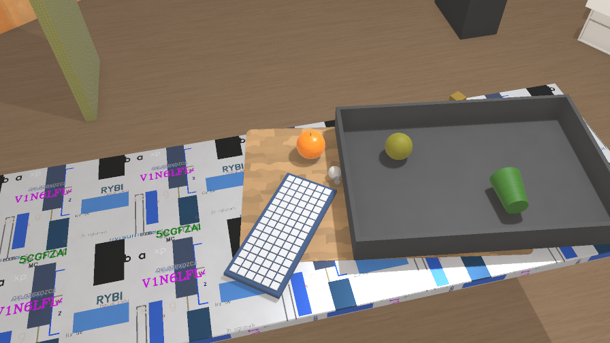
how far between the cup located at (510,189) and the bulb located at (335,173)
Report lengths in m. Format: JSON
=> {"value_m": 0.39}
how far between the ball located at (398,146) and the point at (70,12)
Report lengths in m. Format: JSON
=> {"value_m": 1.79}
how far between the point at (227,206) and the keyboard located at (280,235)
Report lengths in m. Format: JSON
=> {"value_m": 0.16}
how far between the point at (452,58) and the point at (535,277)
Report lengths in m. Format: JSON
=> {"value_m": 1.28}
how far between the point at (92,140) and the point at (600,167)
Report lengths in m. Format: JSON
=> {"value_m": 2.04}
